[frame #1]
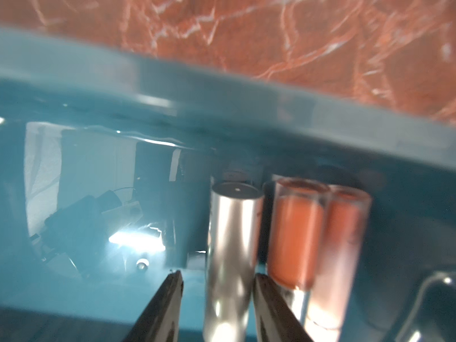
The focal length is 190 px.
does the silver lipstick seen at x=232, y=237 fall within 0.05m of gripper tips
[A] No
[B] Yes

B

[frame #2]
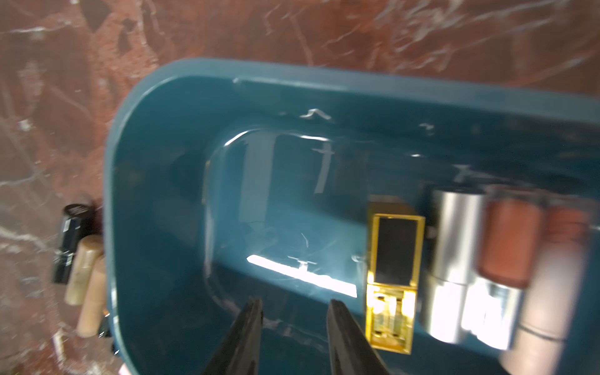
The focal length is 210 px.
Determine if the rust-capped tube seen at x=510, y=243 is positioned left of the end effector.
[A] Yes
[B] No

B

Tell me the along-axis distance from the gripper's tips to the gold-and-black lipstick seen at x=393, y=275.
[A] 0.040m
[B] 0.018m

B

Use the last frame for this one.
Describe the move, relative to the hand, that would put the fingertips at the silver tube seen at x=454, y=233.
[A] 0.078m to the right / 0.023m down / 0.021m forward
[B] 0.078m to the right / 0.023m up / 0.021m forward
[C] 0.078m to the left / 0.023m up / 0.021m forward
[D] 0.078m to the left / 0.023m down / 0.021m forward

B

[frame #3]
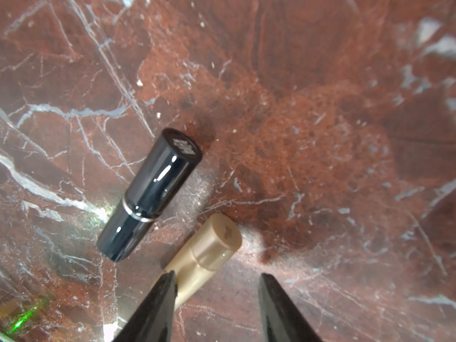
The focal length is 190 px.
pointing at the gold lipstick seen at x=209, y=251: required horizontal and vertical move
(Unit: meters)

0.004m to the left / 0.014m up.

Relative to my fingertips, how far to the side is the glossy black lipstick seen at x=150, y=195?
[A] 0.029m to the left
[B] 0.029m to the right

A

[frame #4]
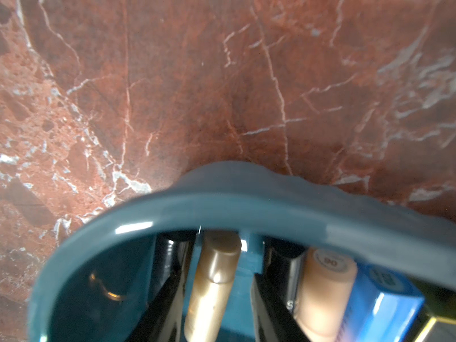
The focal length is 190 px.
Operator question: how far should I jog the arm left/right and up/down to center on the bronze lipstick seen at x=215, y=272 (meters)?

0.001m to the left / 0.006m up.

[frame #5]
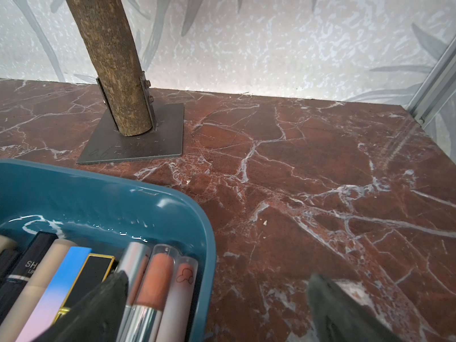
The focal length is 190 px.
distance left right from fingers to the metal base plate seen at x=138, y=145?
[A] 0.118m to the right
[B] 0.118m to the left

B

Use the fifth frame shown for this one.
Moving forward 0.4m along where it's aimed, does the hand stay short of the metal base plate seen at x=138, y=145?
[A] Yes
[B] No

B

